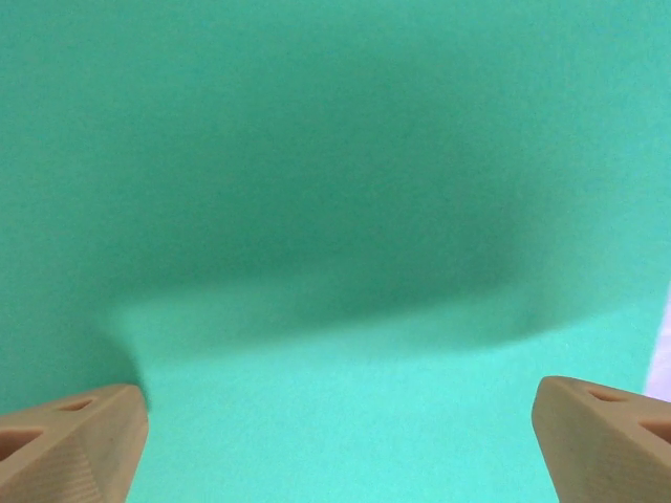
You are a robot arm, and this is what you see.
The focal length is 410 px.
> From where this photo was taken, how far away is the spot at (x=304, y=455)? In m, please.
0.114 m.
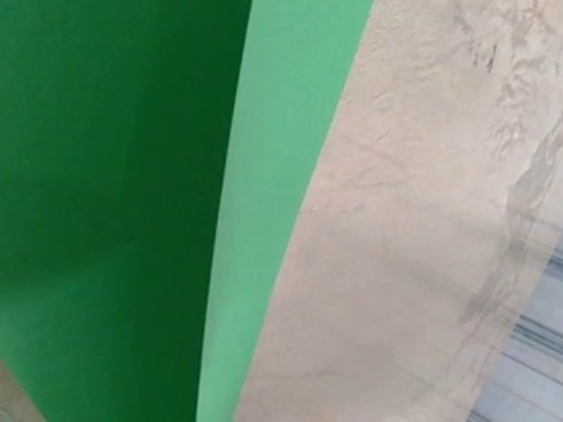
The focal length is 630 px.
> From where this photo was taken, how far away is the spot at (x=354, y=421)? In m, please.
0.327 m.
